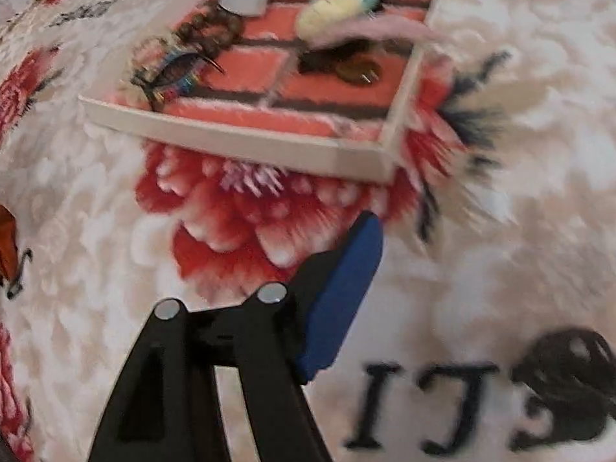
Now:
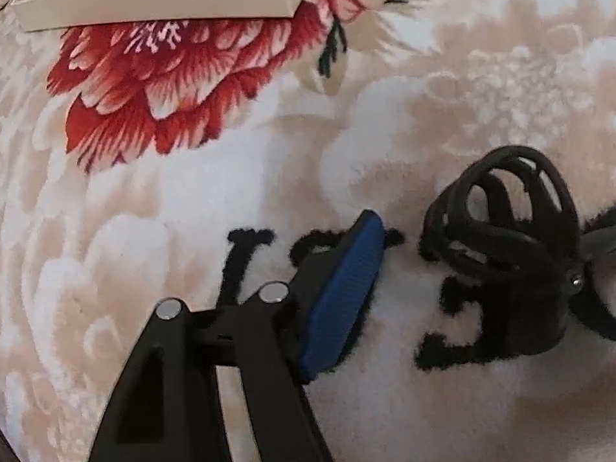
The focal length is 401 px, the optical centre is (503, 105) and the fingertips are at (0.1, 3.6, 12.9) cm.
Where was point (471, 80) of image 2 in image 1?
[540, 249]
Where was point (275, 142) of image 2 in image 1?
[395, 298]
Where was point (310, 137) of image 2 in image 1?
[422, 295]
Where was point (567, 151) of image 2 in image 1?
[610, 308]
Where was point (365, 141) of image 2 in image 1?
[466, 300]
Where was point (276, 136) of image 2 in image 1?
[395, 292]
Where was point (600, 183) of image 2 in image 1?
out of view
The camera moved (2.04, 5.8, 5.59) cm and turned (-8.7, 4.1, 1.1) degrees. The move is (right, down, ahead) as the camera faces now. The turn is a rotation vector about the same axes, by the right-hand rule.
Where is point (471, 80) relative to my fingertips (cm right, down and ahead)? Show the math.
Same point in image 1: (540, 249)
Lens distortion: too large to triangulate
Estimated depth ≈ 16.7 cm
Right of the camera = (x − centre x) × depth / focal length = (471 − 503) × 16.7 / 401 = -1.3 cm
Down from the camera = (y − centre y) × depth / focal length = (80 − 105) × 16.7 / 401 = -1.0 cm
Offset = (right, down, depth) − fingertips = (-1.3, -1.0, 16.7) − (0.1, 3.6, 12.9) = (-1.4, -4.6, 3.8) cm
Between the fingers? no
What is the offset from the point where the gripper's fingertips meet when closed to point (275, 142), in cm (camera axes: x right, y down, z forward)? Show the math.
Same point in image 1: (395, 298)
Lens distortion: too large to triangulate
Estimated depth ≈ 13.8 cm
Right of the camera ≈ -8.9 cm
Down from the camera ≈ 1.5 cm
Offset = (right, down, depth) − fingertips = (-8.9, 1.5, 13.8) − (0.1, 3.6, 12.9) = (-9.0, -2.1, 0.9) cm
Between the fingers? no
